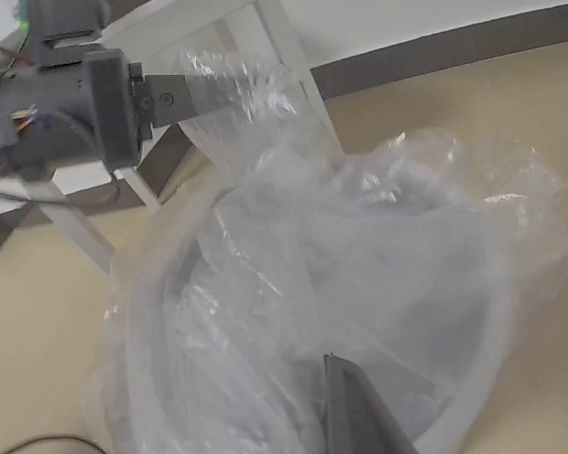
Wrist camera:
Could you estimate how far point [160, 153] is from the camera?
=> 91.6 cm
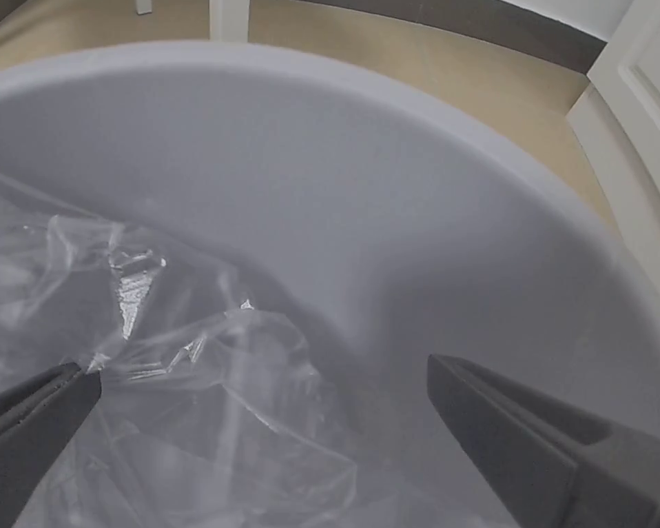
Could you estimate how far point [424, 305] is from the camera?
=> 11.7 cm
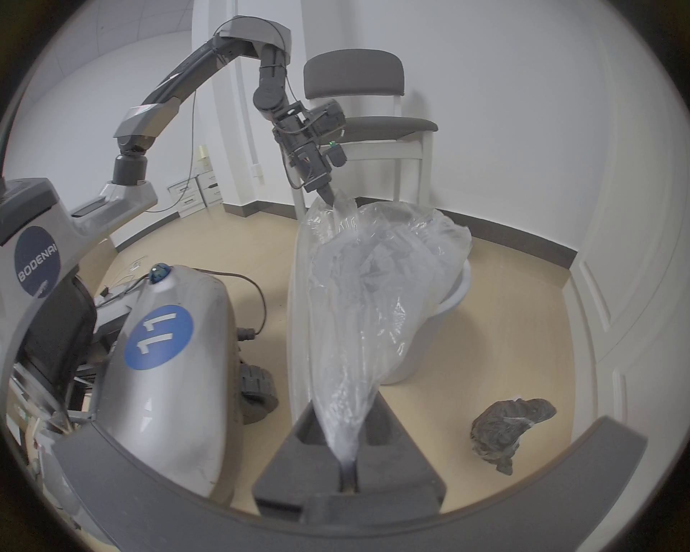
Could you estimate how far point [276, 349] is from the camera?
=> 41.6 cm
